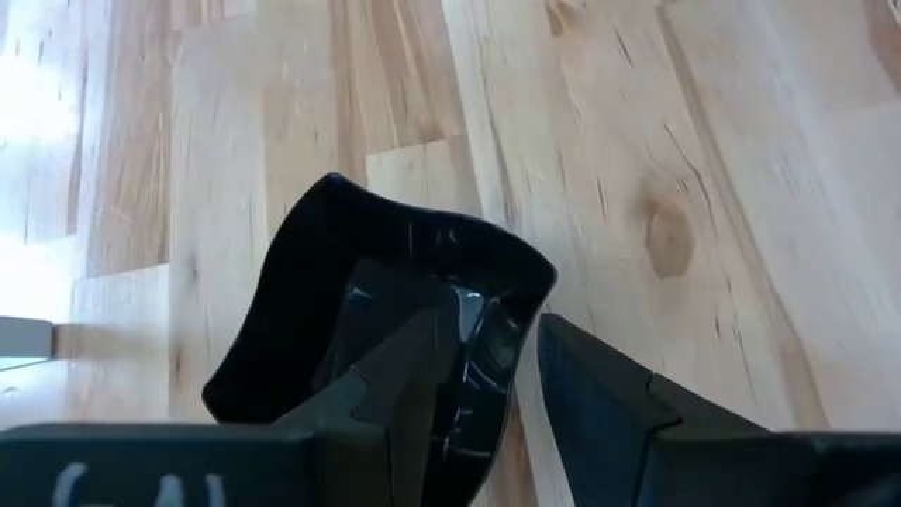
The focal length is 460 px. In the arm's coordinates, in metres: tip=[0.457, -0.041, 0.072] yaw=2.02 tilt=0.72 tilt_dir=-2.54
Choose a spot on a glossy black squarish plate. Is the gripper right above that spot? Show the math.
Glossy black squarish plate: at (368, 275)
Going straight down, the gripper lands at: (502, 360)
Error right in the image ≈ -0.046 m
Error up in the image ≈ 0.031 m
Image right, in the arm's axes = (cos(yaw), sin(yaw)) = (cos(2.02), sin(2.02)) = (-0.434, 0.901)
Image up, in the arm's axes = (-sin(yaw), cos(yaw)) = (-0.901, -0.434)
Move = error right × image right + error up × image up = -0.046 × (-0.434, 0.901) + 0.031 × (-0.901, -0.434) = (-0.008, -0.055) m
Target = tip + move = (0.457, -0.041) + (-0.008, -0.055) = (0.449, -0.096) m
Length of the move = √((-0.008)² + (-0.055)²) = 0.056 m
Lined up (within 0.02 m)? 0.056 ≥ 0.02, so no
